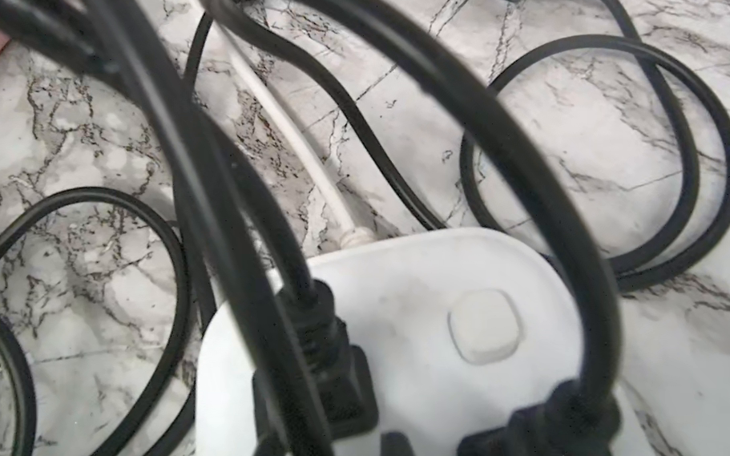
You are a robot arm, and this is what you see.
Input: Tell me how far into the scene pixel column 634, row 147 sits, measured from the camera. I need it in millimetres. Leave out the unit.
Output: 209
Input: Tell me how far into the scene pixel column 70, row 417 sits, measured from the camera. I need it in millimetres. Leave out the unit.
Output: 157
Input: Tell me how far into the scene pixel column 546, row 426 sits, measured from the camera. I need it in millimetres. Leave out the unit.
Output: 90
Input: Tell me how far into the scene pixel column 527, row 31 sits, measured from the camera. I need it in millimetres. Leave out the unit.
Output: 248
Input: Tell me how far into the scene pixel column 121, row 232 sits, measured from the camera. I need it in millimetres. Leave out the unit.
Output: 189
